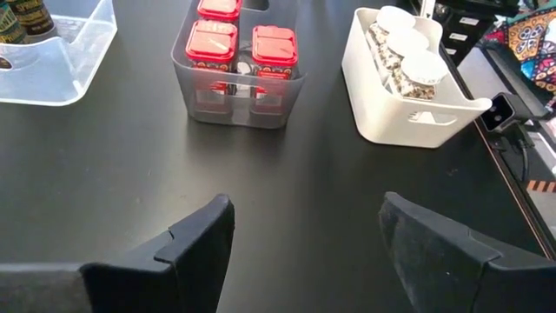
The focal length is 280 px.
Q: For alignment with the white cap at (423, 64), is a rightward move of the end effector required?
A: yes
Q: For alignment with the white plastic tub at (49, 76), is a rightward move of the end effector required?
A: no
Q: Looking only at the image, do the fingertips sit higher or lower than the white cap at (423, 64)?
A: lower
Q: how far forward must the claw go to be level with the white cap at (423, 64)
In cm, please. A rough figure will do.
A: 21
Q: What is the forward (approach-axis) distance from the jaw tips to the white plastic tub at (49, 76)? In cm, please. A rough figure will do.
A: 20
